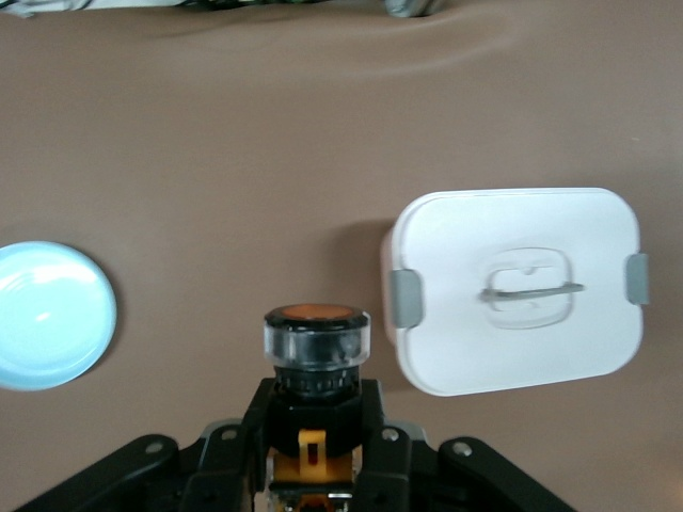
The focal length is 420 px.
### what depth is the orange switch at pixel <316, 352> at
[millimetres] A rough figure will do. Just the number.
125

### What's the distance to point <187, 117> from the camera position? [millimetres] A rough figure will do. Just the number.
562

### Please report the distance between the lens and point <637, 461>. [millimetres] A rough figure will do. Just the number.
699

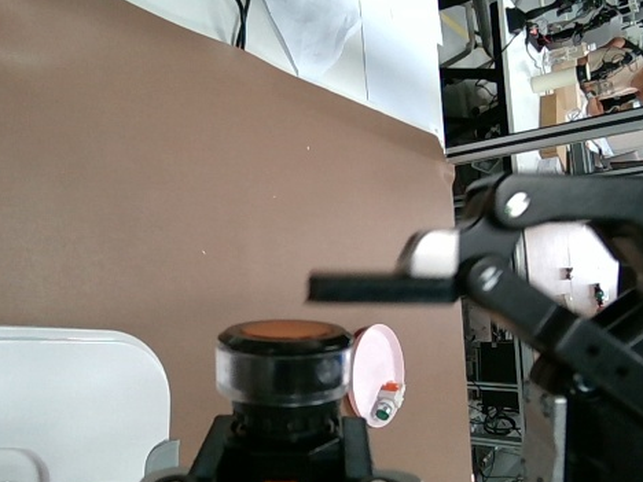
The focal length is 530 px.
### what depth is point <106, 328> at
[millimetres] A rough figure will do. Just the number.
544

### What's the distance to the cap at pixel <282, 335> from the camera position? [millimetres] A rough figure will do. Just the number.
134

### Please report the distance between the lens and point <182, 440>. [millimetres] A rough figure will do. Just the number.
604

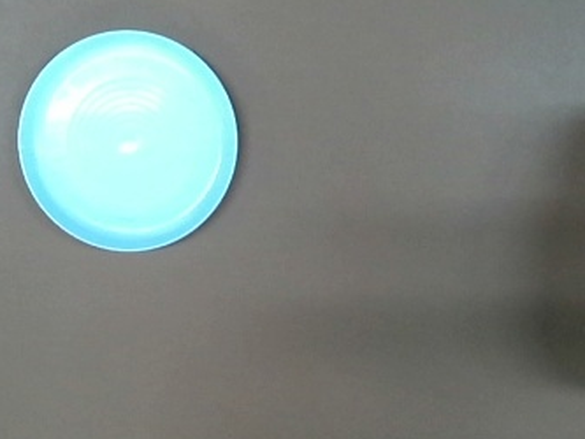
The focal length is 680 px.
### what depth is the blue plate at pixel <129, 141> at
[millimetres] A rough figure will do. Just the number.
575

### What's the distance to point <487, 6> from the camera position? [millimetres] A rough figure will do. Just the number.
594

### Please report the distance between the lens and point <399, 359>. [millimetres] A rough figure will do. Just the number.
621

